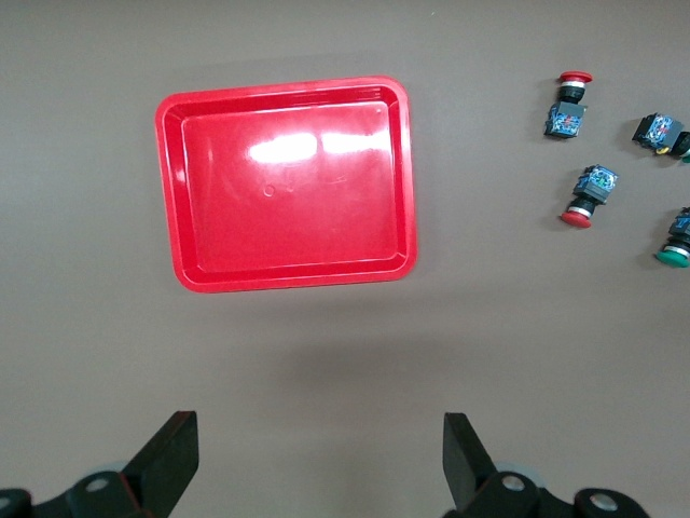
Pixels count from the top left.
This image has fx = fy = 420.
The red tray is approximately 0.330m in width.
